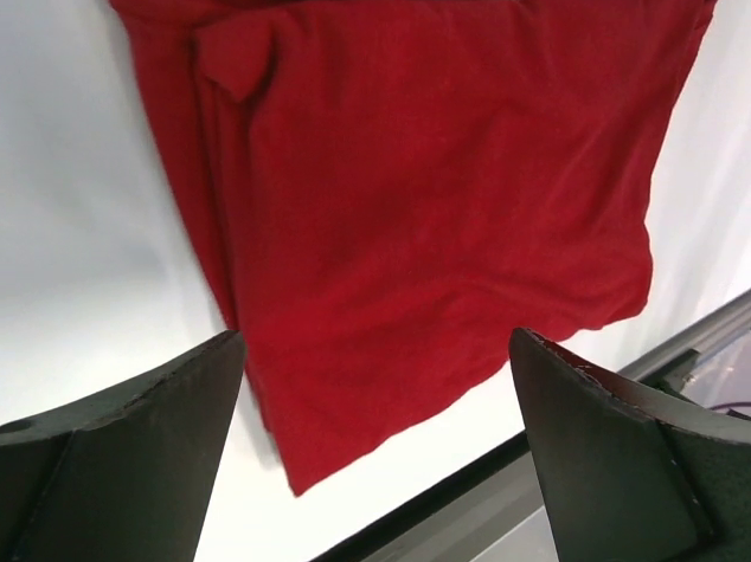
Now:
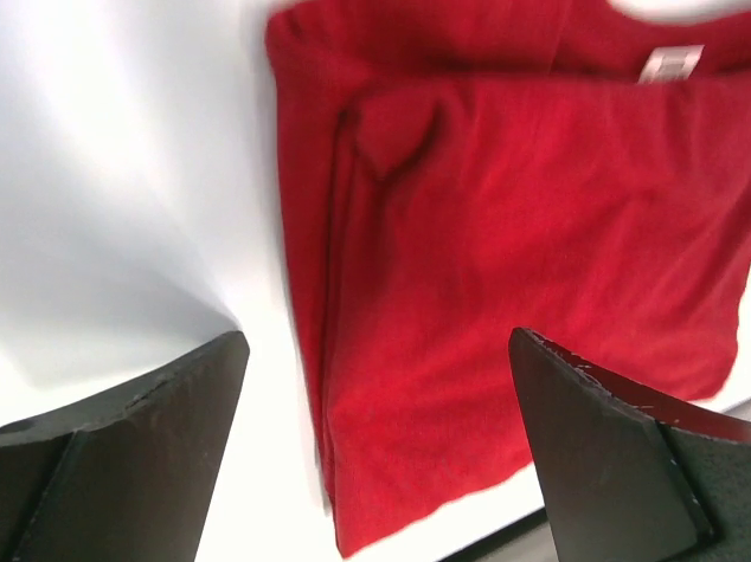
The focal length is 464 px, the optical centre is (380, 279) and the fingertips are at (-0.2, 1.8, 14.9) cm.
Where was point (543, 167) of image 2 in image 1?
[398, 83]
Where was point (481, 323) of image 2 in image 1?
[378, 245]
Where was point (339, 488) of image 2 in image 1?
[273, 421]
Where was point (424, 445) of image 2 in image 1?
[350, 373]
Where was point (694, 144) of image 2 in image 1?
[548, 54]
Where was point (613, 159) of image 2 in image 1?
[465, 71]
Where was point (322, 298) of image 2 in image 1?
[216, 231]
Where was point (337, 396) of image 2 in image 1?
[247, 326]
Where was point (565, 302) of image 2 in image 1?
[456, 218]
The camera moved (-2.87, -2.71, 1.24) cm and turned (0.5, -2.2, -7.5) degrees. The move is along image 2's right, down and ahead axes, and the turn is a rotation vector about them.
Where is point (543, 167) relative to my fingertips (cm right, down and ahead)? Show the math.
In image 1: (398, 83)
Lens distortion: small
With the camera's turn undone = (398, 83) rotated by (-0.5, 2.2, 7.5) degrees = (441, 92)
Shift in x = 441 - 543 = -102 px
Pixels from centre = 441 - 380 = 61 px
Depth = (focal length * move right - pixels from centre * move ahead) / shift = (464 * (-2.87) - 61 * 1.24) / (-102) = (-1331.68 - 75.64) / (-102) = -1407.32 / (-102) = 13.8 cm
Right of the camera = (x - centre x) * depth / focal length = (543 - 380) * 13.8 / 464 = 4.8 cm
Down from the camera = (y - centre y) * depth / focal length = (167 - 279) * 13.8 / 464 = -3.3 cm
From the fingertips = (right, down, depth) - fingertips = (4.8, -3.3, 13.8) - (-0.2, 1.8, 14.9) = (5.0, -5.1, -1.1) cm
Is that point where the fingertips would close? no
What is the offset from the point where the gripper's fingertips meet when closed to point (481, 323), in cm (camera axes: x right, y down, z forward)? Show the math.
In image 1: (378, 245)
Lens distortion: small
With the camera's turn undone = (378, 245) rotated by (-0.5, 2.2, 7.5) degrees = (400, 250)
Shift in x = 400 - 481 = -81 px
Pixels from centre = 400 - 380 = 20 px
Depth = (focal length * move right - pixels from centre * move ahead) / shift = (464 * (-2.87) - 20 * 1.24) / (-81) = (-1331.68 - 24.8) / (-81) = -1356.48 / (-81) = 16.7 cm
Right of the camera = (x - centre x) * depth / focal length = (481 - 380) * 16.7 / 464 = 3.6 cm
Down from the camera = (y - centre y) * depth / focal length = (323 - 279) * 16.7 / 464 = 1.6 cm
From the fingertips = (right, down, depth) - fingertips = (3.6, 1.6, 16.7) - (-0.2, 1.8, 14.9) = (3.8, -0.2, 1.8) cm
Is that point where the fingertips would close? maybe
